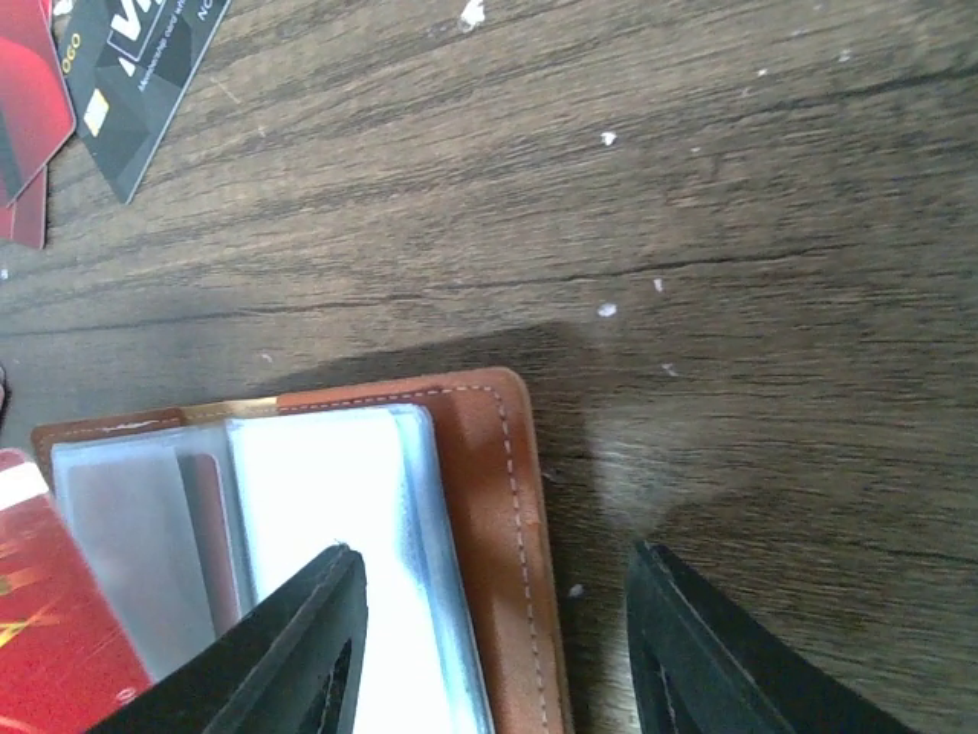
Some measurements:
**To approach the red VIP card at <35, 110>, should a gripper at the image's centre head left or right in the picture?**
left

**The black card at <130, 52> sits toward which compass direction, east or west, if this photo was taken with the camera level and looking north?**
west

